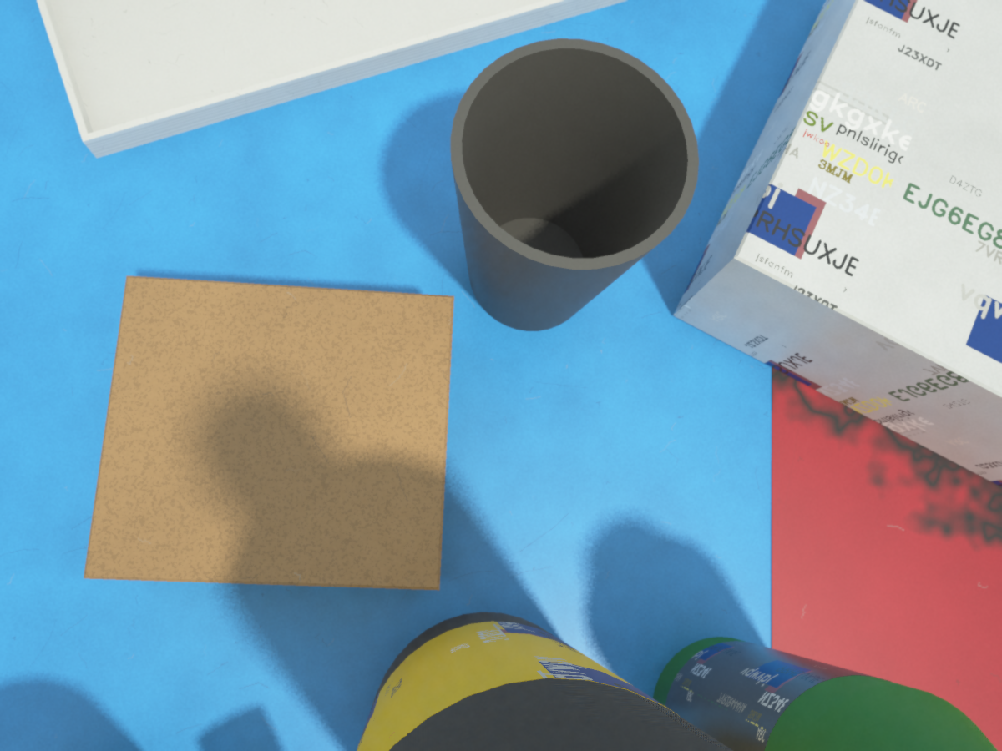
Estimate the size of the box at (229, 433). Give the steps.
Actual span ≈ 9.7 cm
Opposite edges: (105, 427), (446, 444)
Span in pixels = √((446 − 105)² + (444 − 427)²) = 341 px
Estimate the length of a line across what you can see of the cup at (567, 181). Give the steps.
Actual span ≈ 6.5 cm
Opposite edges: (456, 198), (698, 161)
Span in pixels = √((698 − 456)² + (198 − 161)²) = 245 px
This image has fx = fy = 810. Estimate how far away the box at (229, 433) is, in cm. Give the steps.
Distance = focal length × actual span ÷ span in pixels = 810 × 9.7 ÷ 341 = 23.0 cm
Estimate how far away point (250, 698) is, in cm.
26.4
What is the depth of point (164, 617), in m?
0.267
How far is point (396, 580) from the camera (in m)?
0.229
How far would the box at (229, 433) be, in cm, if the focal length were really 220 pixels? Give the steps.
Distance = focal length × actual span ÷ span in pixels = 220 × 9.7 ÷ 341 = 6.3 cm
